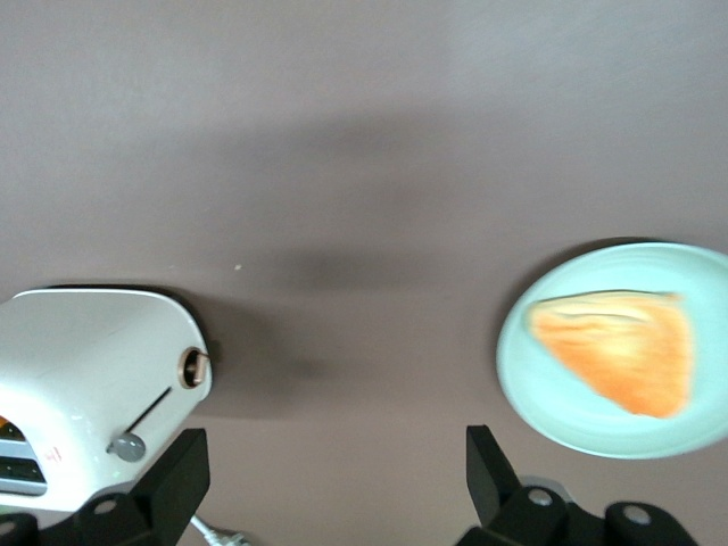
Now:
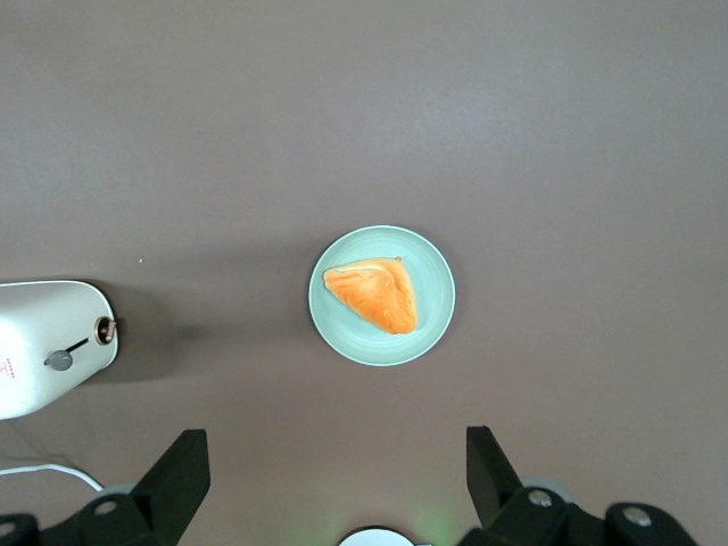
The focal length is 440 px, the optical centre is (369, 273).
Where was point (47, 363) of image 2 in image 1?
[110, 450]
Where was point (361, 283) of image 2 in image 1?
[604, 342]
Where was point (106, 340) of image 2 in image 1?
[194, 383]
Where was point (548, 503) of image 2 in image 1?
on the gripper
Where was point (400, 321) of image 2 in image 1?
[658, 402]
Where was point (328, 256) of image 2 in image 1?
[542, 285]
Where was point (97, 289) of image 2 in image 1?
[179, 304]
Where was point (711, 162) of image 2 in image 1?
out of view
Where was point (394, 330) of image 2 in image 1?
[640, 411]
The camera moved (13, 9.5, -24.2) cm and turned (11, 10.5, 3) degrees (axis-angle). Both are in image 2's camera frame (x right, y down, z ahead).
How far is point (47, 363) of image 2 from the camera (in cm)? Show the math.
Match in image 1: (110, 450)
Lens distortion: small
Without the rotation = (110, 450) rotated by (-11, -10.5, -3) degrees = (-40, 616)
Disparity in y = 616 − 363 = 253 px
Pixels from centre = 616 − 273 = 343 px
Depth = (focal length × move down − pixels from centre × move ahead) / disparity = (440 × 9.5 − 343 × (-24.2)) / 253 = (4180 − (-8300.6)) / 253 = 12480.6 / 253 = 49.3 cm
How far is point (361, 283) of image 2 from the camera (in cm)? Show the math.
Match in image 1: (604, 342)
Lens distortion: small
Without the rotation = (604, 342) rotated by (-11, -10.5, -3) degrees = (522, 413)
Disparity in x = 522 − 361 = 161 px
Pixels from centre = 522 − 369 = 153 px
Depth = (focal length × move right − pixels from centre × move ahead) / disparity = (440 × 13 − 153 × (-24.2)) / 161 = (5720 − (-3702.6)) / 161 = 9422.6 / 161 = 58.5 cm
